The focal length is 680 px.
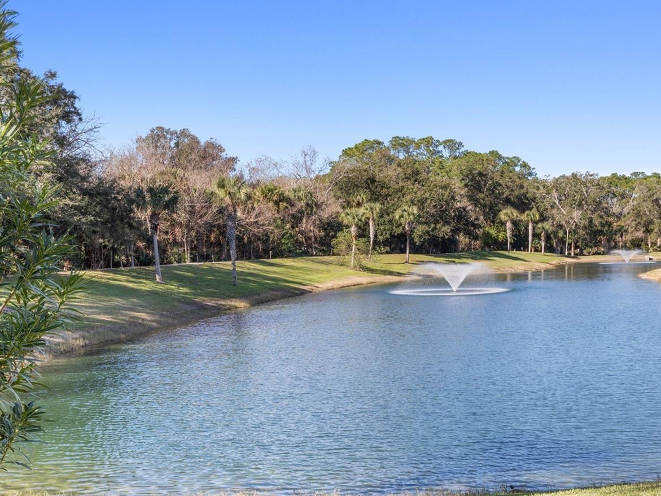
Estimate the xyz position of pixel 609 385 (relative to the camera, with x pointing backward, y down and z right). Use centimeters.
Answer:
(-2407, 491, 999)

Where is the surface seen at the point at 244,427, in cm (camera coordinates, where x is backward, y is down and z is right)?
(-2018, 529, -254)

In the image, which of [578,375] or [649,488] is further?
[578,375]

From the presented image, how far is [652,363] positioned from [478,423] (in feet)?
39.9

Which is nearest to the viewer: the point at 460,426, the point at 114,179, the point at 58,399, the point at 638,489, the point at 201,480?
the point at 638,489

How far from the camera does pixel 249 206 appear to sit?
78.5 meters

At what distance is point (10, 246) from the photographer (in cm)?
752

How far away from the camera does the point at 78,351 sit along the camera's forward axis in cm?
3395

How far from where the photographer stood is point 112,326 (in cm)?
3917

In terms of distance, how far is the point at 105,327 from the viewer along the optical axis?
38613 mm

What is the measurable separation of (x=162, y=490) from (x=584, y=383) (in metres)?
16.0

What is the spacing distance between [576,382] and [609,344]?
9433mm

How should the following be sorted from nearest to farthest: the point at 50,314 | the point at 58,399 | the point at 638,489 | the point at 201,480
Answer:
the point at 50,314, the point at 638,489, the point at 201,480, the point at 58,399

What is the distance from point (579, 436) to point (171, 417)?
40.0 feet

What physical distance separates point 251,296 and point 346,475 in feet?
140

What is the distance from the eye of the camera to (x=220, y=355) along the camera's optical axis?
32.5 m

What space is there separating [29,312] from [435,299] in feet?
167

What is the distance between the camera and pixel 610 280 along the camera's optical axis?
241 feet

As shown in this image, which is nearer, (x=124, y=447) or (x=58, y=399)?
(x=124, y=447)

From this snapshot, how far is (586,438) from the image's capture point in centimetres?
1806

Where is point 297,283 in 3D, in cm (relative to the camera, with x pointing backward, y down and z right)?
(-6920, 358, -330)

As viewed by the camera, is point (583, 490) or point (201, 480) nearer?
point (583, 490)

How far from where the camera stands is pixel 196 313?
159 feet
